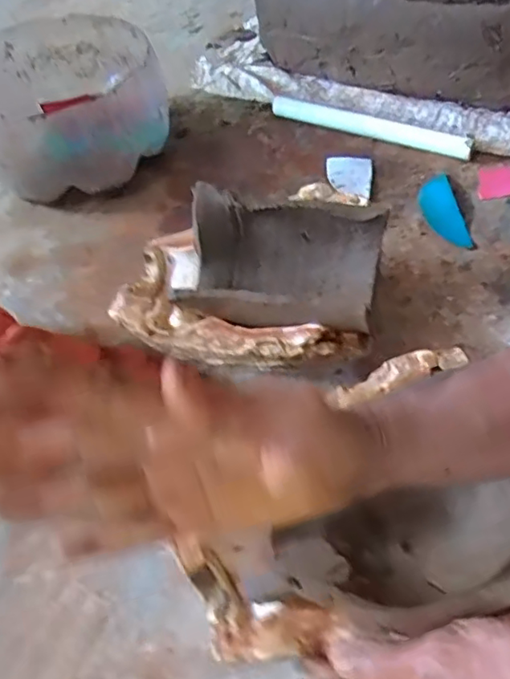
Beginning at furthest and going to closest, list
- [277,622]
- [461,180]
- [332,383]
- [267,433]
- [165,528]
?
[461,180]
[332,383]
[277,622]
[165,528]
[267,433]

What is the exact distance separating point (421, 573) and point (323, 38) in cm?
66.3

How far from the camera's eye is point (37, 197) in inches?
26.13

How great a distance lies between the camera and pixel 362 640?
310 millimetres

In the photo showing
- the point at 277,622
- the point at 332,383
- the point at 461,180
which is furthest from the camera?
the point at 461,180

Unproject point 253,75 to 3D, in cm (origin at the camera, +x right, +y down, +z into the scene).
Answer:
(-0.2, -37.7, 80.2)

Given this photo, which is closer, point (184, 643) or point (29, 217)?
point (184, 643)

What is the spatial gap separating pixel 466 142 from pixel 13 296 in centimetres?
53.4

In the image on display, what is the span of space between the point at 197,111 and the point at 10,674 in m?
0.67

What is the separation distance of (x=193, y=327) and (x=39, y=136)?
11.40 inches

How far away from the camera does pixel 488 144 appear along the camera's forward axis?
2.179ft

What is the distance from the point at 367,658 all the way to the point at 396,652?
0.054 ft

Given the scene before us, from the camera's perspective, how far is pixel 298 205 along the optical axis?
500mm

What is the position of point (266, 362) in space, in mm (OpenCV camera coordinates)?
(9, 17, 431)

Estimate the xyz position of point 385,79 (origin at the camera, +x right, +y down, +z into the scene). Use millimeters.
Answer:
(172, -342, 727)

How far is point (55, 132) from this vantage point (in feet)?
1.97

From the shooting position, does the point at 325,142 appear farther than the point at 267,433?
Yes

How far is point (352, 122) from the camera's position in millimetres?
719

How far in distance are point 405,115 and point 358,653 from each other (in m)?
0.63

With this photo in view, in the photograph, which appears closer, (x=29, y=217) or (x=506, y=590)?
(x=506, y=590)

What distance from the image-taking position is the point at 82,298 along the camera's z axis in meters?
0.59

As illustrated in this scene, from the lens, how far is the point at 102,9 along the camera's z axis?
3.298 feet

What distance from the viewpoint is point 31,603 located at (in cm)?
43.5
